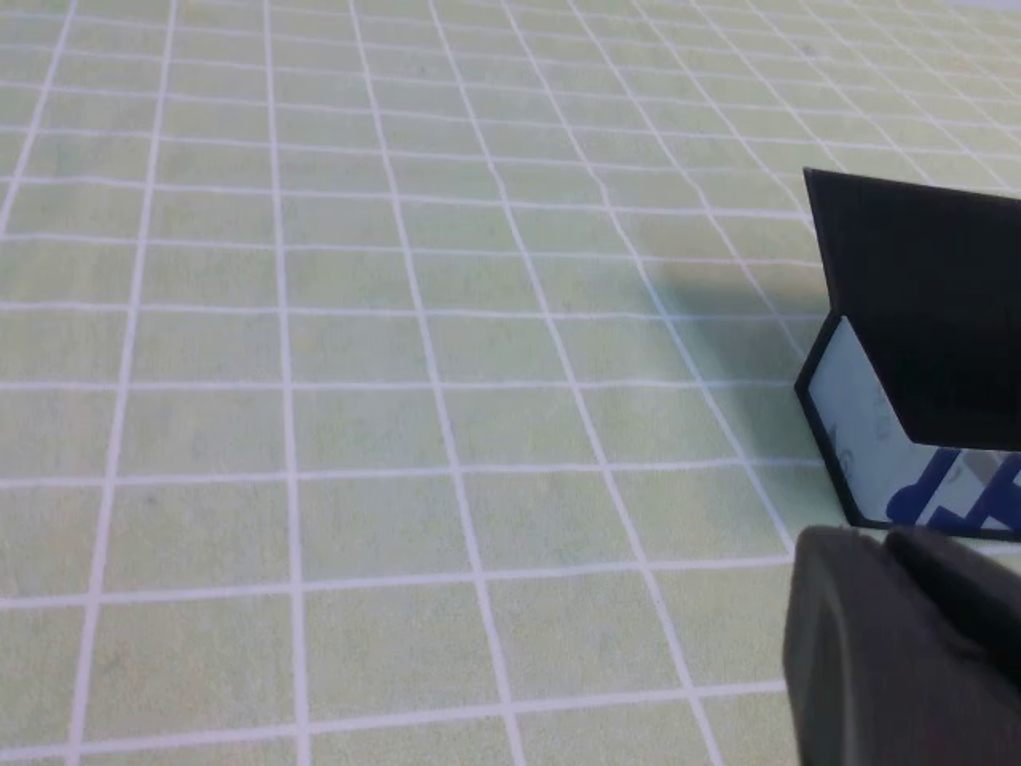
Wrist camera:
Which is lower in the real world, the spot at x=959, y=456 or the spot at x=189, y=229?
The spot at x=189, y=229.

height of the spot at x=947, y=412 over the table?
Approx. 3.8 centimetres.

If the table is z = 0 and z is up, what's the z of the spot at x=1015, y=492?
Approx. 2.1 centimetres.

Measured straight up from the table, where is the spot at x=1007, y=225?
Approx. 5.5 centimetres.

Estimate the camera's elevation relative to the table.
Approx. 20.8 centimetres.

